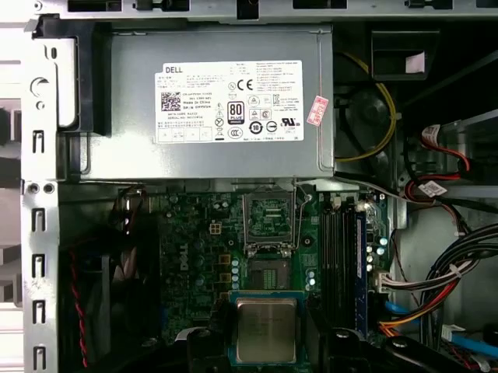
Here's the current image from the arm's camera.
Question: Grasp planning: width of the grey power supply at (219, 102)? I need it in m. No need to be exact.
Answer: 0.11

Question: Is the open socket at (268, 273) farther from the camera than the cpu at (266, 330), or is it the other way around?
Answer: open socket

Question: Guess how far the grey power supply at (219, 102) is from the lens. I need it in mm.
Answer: 162

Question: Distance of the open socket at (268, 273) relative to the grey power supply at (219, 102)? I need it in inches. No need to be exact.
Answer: 8

